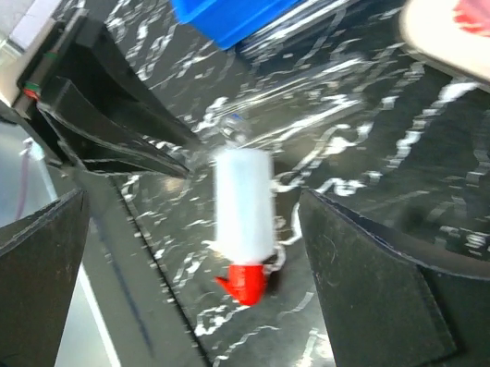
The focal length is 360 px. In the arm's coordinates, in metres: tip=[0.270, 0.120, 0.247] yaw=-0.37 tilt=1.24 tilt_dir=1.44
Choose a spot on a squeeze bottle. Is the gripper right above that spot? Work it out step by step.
Squeeze bottle: pixel (244, 201)
Going straight down, the gripper lands at: (343, 231)
Gap right in the image ≈ -0.077 m
Gap up in the image ≈ 0.028 m
Image right, in the arm's axes = (cos(yaw), sin(yaw)) = (cos(-0.37), sin(-0.37)) = (0.932, -0.362)
Image up, in the arm's axes = (-sin(yaw), cos(yaw)) = (0.362, 0.932)
Move = gap right × image right + gap up × image up = -0.077 × (0.932, -0.362) + 0.028 × (0.362, 0.932) = (-0.062, 0.054) m
Target = tip + move = (0.270, 0.120) + (-0.062, 0.054) = (0.208, 0.174) m
Distance to move = √((-0.062)² + 0.054²) = 0.082 m
Lined up (within 0.02 m)? 0.082 ≥ 0.02, so no
